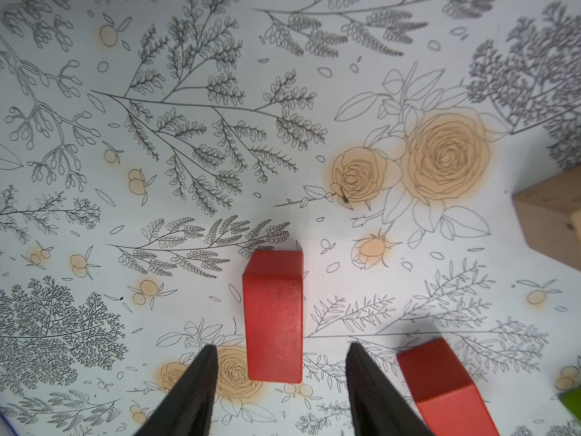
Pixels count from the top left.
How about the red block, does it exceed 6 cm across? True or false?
False.
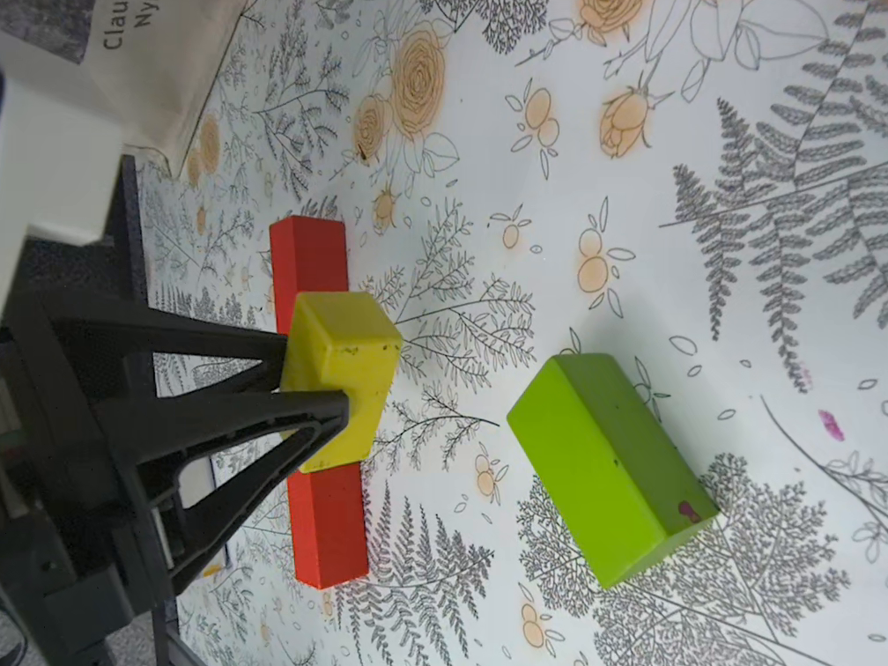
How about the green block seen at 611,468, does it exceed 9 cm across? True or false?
False.
